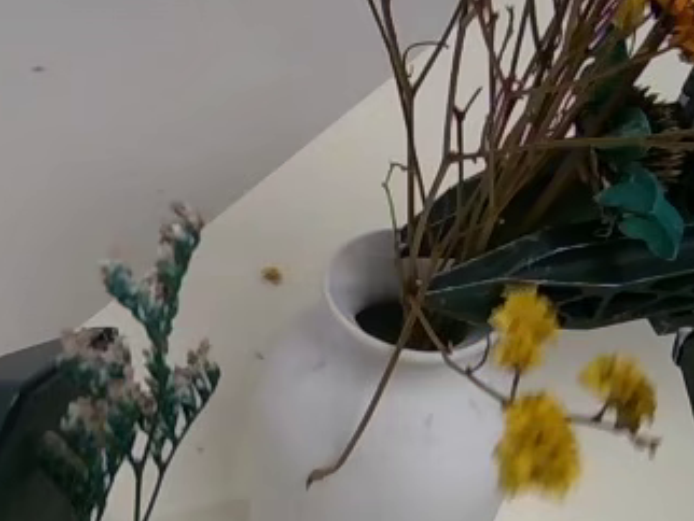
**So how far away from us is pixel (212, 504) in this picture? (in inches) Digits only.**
11.9

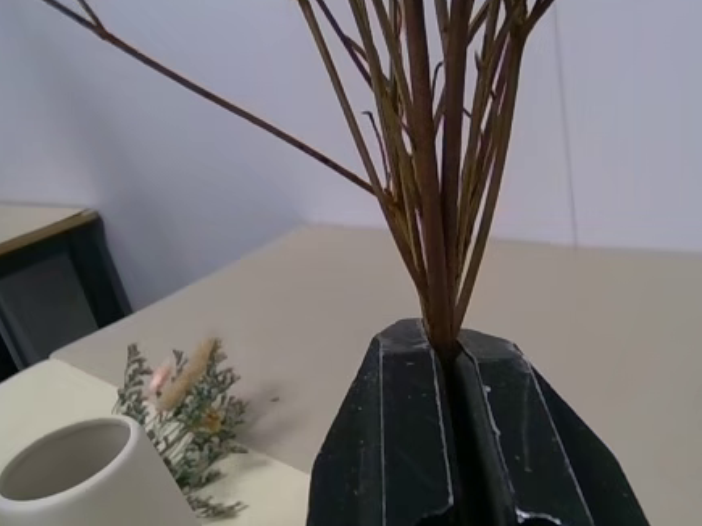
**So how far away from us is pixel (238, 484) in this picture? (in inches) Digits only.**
17.1

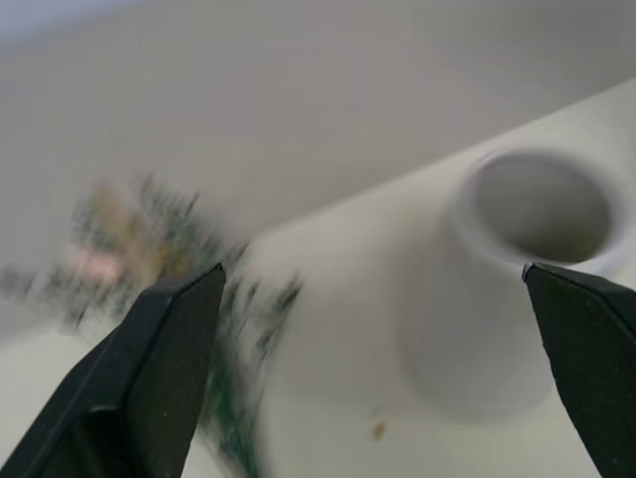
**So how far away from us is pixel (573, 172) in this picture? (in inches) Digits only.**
6.4

